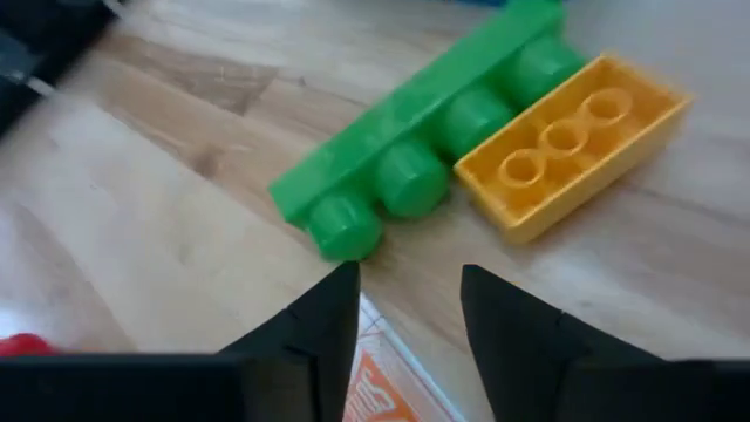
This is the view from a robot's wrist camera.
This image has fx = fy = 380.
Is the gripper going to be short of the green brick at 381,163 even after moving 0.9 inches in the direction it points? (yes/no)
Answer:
yes
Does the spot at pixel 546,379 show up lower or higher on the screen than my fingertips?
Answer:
lower
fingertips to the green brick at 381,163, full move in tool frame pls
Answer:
left by 0.3 inches, up by 0.9 inches and forward by 1.7 inches
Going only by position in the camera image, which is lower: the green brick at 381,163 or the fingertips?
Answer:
the fingertips
